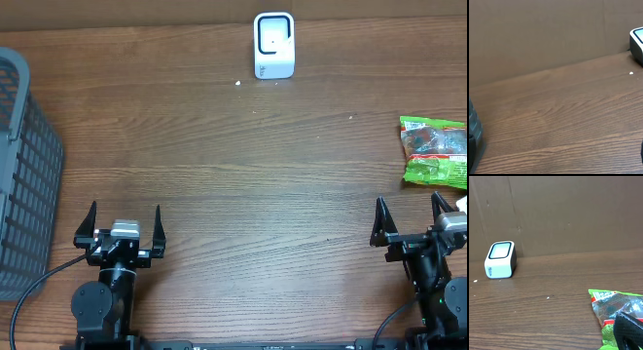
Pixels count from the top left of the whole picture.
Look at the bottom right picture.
Quick one: fingertip distance to the green snack packet located at (635, 311)? Round it.
About 23 centimetres
